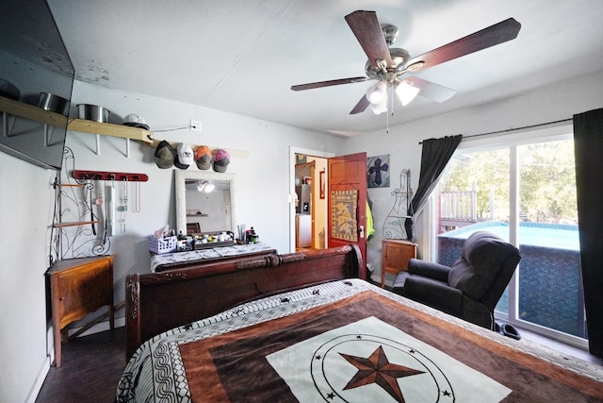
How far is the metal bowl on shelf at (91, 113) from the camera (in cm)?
224.2
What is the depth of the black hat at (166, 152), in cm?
261.1
